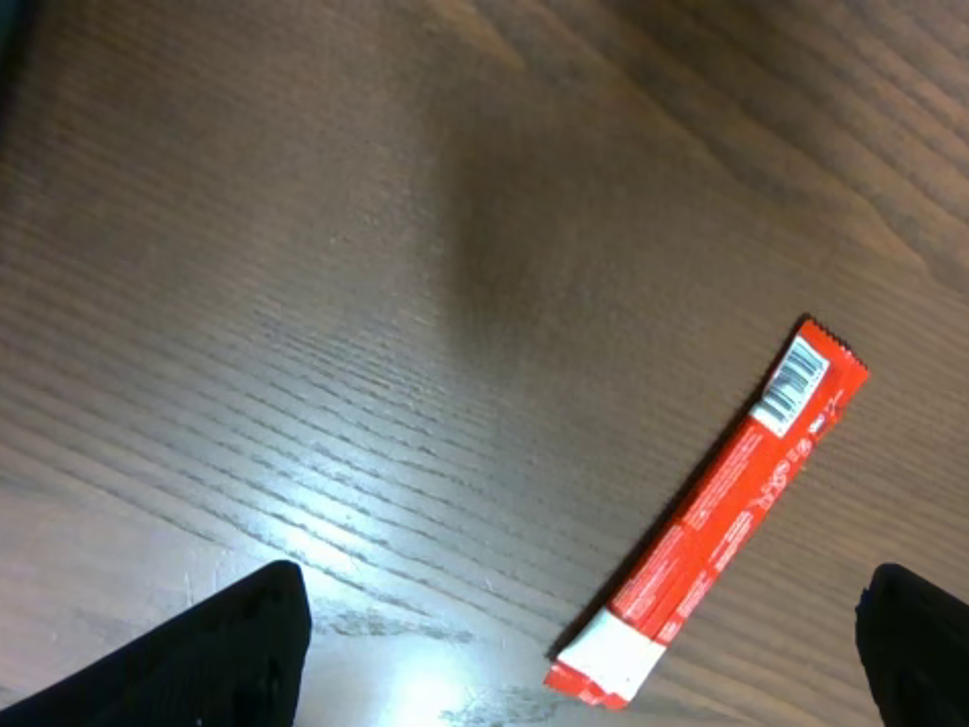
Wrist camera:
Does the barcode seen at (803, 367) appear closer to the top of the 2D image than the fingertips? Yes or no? Yes
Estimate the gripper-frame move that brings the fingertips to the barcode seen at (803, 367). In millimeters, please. Right by 79 millimeters; down by 29 millimeters; forward by 137 millimeters
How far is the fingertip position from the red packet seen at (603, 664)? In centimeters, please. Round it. ~15 centimeters
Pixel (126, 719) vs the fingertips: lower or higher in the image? Lower
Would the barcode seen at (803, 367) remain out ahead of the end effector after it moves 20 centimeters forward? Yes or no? No
